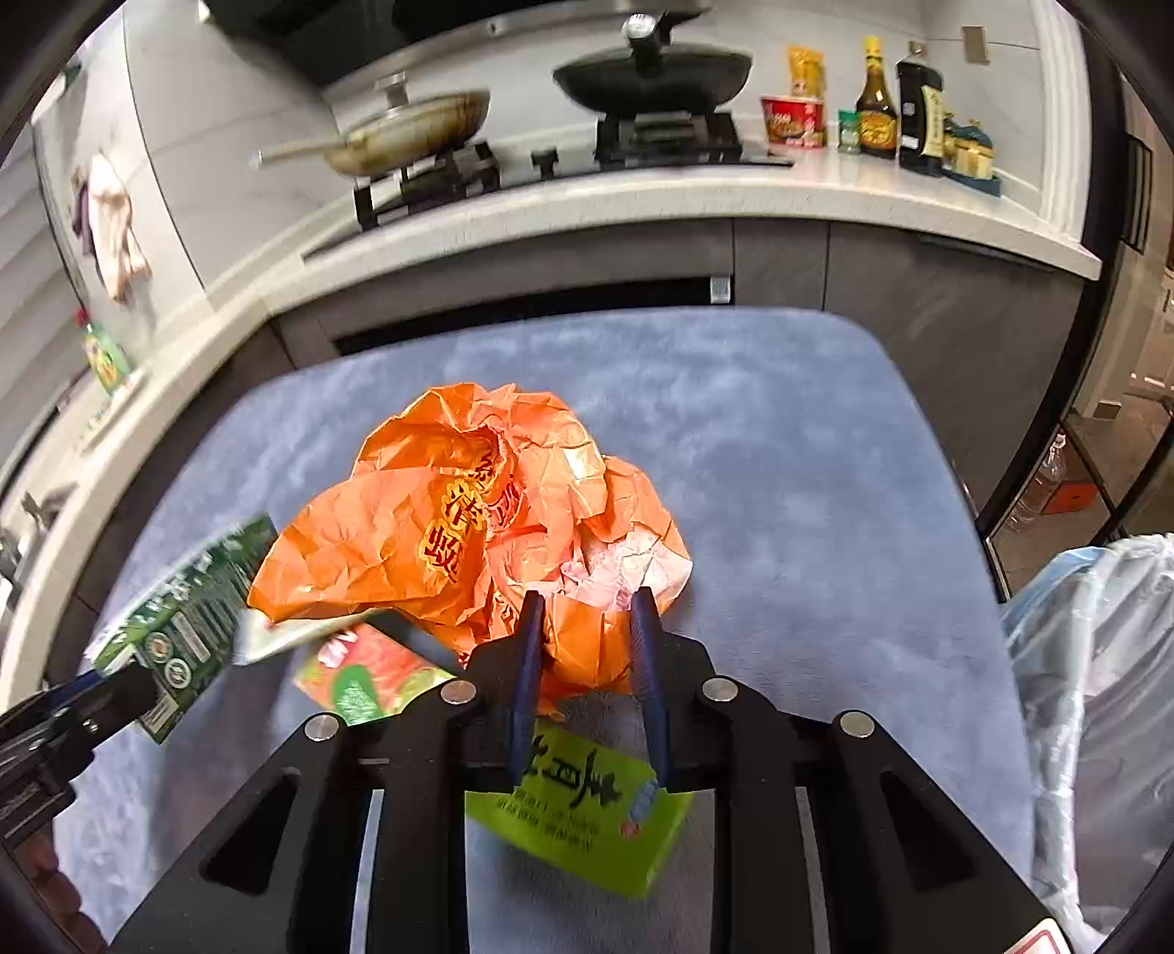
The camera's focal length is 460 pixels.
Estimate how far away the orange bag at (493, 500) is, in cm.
14.1
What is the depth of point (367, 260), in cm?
47.9
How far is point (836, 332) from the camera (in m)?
0.276
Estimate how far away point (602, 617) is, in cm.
11.8
